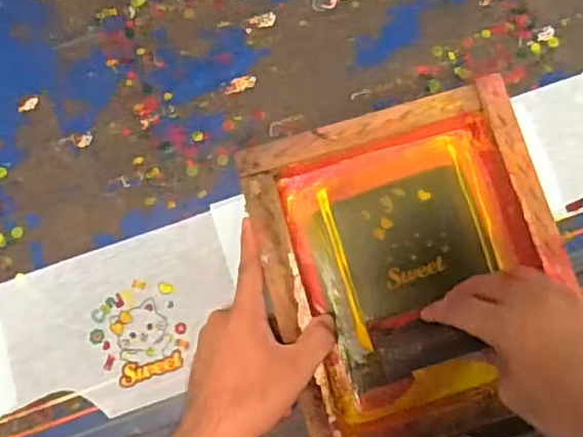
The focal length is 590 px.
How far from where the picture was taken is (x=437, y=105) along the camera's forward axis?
0.470 m

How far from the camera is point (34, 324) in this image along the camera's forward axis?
507 mm

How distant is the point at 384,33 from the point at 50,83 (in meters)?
0.304

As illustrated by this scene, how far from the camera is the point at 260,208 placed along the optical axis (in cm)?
46.9

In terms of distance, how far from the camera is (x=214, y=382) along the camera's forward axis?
42.8 centimetres

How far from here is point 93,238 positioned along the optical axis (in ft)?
1.703

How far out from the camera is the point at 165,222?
519 mm

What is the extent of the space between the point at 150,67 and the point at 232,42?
0.078 meters

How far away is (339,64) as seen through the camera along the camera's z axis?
1.738 ft

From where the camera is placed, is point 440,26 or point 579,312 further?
point 440,26

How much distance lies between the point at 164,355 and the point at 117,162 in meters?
0.174

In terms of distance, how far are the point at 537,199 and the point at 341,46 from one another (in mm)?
218

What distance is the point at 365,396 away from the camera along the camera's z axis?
18.97 inches

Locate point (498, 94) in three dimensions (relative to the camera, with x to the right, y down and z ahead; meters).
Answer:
(0.163, -0.098, 0.462)

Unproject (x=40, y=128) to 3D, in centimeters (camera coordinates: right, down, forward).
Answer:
(-22.4, -8.0, 54.0)

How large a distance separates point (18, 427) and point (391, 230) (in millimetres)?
351

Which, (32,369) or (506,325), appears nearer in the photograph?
(506,325)

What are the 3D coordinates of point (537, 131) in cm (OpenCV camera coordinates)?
(21.4, -7.5, 50.7)

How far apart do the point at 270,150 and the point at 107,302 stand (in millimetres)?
191

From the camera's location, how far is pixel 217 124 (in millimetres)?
531

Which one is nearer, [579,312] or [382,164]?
[579,312]
